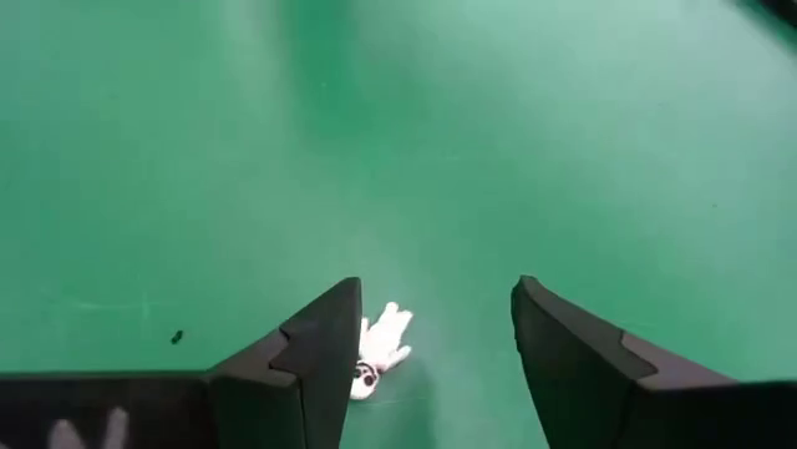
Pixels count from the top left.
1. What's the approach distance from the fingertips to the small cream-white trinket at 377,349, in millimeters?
20
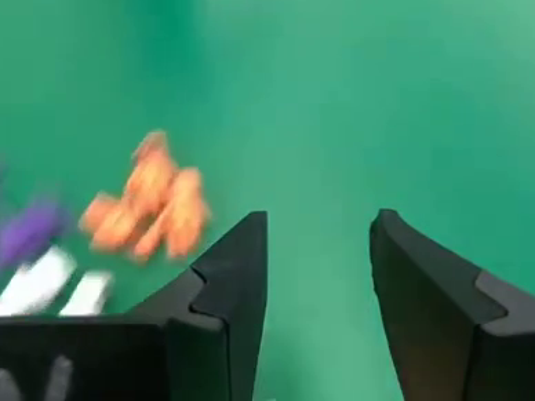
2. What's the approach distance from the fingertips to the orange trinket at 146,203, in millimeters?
89
